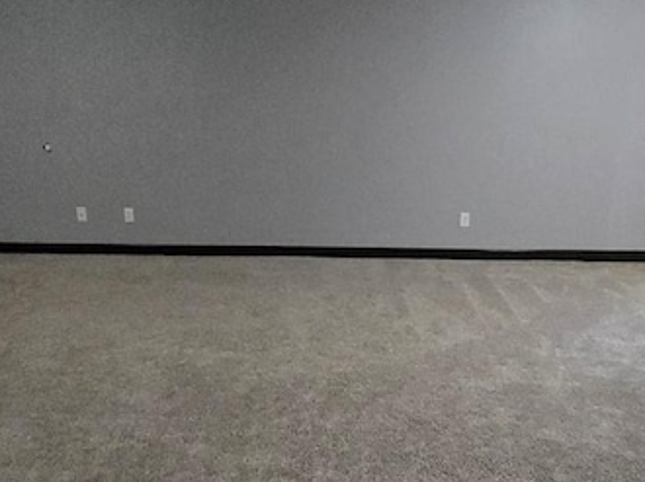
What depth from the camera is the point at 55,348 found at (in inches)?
108

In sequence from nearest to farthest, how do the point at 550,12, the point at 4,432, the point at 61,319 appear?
the point at 4,432
the point at 61,319
the point at 550,12

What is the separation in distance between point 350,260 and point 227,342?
1.55m

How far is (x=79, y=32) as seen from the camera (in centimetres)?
383

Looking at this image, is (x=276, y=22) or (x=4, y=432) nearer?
(x=4, y=432)

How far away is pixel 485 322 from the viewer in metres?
3.00

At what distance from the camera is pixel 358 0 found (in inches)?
145

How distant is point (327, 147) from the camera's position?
13.0 ft

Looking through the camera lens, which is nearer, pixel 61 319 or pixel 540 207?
pixel 61 319

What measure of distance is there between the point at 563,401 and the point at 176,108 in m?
3.20

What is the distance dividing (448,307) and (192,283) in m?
1.70

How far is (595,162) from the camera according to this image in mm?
3888

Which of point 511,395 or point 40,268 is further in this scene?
point 40,268

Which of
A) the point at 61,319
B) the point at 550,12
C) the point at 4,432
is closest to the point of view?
the point at 4,432

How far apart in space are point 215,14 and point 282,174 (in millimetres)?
1223

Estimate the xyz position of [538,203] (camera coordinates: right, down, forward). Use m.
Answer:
(1.67, -0.29, 4.01)

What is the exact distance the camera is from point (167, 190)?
13.5 feet

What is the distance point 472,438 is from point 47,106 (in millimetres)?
3710

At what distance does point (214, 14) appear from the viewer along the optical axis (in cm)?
377

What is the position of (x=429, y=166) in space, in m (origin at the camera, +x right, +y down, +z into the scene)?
(0.81, -0.57, 3.98)

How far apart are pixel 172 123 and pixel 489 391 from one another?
9.61 feet

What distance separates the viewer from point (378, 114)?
3.90 metres

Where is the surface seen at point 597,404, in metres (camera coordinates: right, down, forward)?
(1.17, 0.70, 2.21)
